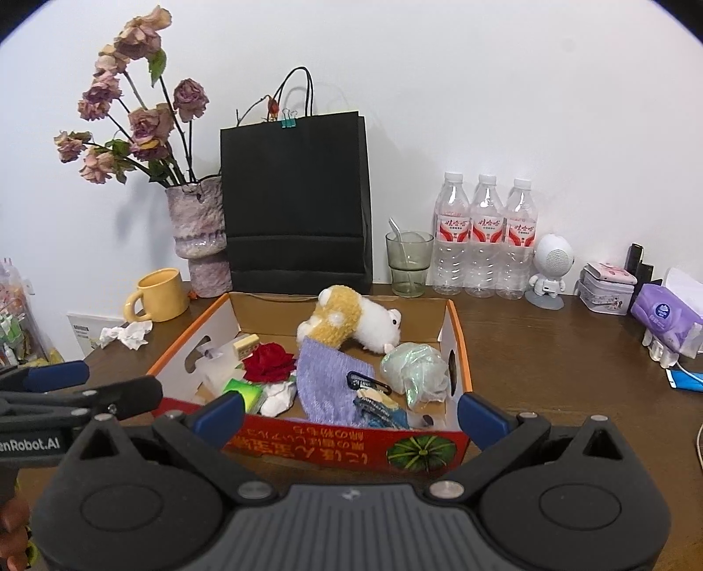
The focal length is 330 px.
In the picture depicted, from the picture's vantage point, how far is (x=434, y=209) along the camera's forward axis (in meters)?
0.584

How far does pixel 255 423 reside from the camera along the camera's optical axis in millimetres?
266

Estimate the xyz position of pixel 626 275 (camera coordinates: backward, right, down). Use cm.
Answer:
(-48.3, 55.5, -8.4)

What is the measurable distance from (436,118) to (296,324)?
0.435 m

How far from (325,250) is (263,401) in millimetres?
288

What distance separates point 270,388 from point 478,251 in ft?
1.395

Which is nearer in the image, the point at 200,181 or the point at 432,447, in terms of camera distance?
the point at 432,447

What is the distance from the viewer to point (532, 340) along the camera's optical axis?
460mm

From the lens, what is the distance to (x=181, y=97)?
14.71 inches

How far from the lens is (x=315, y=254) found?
0.544m

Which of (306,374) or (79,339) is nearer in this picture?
(306,374)

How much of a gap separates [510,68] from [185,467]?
67.5 cm

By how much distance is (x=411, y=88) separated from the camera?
472mm

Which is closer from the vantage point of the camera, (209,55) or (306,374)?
(306,374)

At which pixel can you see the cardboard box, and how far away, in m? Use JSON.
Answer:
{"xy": [343, 446], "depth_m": 0.265}

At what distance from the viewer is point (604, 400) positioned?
1.072 feet

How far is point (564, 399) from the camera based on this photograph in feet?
1.119

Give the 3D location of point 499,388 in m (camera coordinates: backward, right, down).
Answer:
(-0.376, 0.185, 0.089)

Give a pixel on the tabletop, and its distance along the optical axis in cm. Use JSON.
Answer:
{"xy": [549, 352], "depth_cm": 43.1}
